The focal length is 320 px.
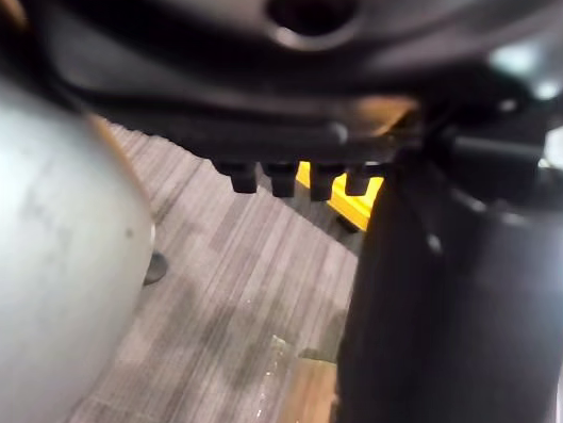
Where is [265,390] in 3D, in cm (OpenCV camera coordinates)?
(-3.7, 41.7, 73.0)

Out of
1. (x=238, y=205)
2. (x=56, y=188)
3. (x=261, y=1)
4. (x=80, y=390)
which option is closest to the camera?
(x=261, y=1)

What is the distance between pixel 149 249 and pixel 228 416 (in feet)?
2.355

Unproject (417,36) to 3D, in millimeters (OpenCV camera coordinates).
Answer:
(18, -23, 42)

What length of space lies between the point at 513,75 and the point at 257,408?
32.24 inches

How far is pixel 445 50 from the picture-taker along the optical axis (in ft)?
0.139

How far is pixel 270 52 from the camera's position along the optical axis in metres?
0.044

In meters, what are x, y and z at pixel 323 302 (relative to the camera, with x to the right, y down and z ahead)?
(0.114, 0.251, 0.864)

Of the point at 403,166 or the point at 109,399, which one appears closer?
the point at 403,166

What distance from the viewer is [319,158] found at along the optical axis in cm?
6.6

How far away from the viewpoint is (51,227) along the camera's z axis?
0.215 feet

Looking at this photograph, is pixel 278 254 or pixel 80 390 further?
pixel 278 254

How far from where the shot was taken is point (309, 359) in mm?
704

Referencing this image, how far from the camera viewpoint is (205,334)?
0.697m

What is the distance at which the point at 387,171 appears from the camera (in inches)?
2.40

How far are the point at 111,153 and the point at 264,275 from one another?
0.743m

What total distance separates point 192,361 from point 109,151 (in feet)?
2.285

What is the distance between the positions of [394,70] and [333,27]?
0.034 feet

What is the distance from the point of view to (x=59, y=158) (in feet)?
0.202

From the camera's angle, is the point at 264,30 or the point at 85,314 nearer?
the point at 264,30

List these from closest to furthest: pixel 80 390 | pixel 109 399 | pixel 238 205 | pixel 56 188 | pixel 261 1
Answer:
pixel 261 1
pixel 56 188
pixel 80 390
pixel 109 399
pixel 238 205

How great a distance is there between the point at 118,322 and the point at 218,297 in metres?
0.662

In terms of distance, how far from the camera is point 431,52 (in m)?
0.043
